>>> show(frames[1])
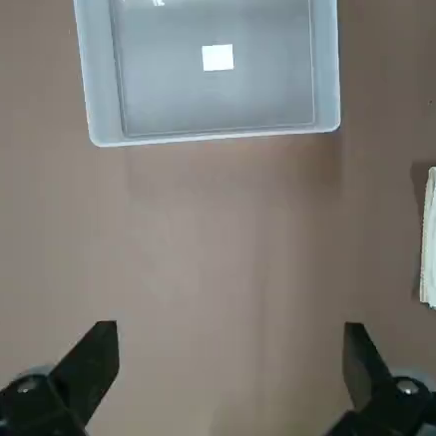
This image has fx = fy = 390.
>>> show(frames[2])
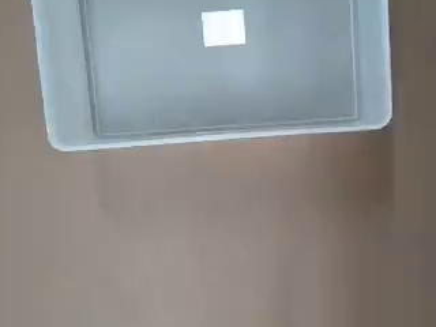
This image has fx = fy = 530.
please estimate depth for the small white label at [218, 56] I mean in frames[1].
Close to 57.8 cm.
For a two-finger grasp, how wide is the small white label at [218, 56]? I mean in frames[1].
My estimate is 4.5 cm.
